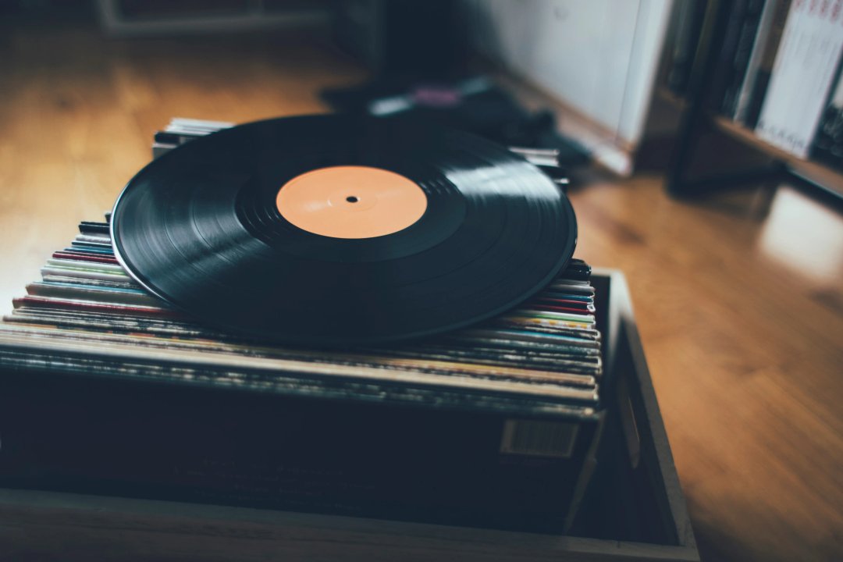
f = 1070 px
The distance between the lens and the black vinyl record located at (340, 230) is 69.4 centimeters.
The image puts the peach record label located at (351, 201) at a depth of 72.8 centimeters.
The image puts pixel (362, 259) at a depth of 66.2 centimeters.
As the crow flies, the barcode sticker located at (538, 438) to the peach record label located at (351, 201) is 22.7 centimeters.
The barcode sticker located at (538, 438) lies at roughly 58.9 centimeters from the camera.
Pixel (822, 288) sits 106.5 centimeters from the camera.
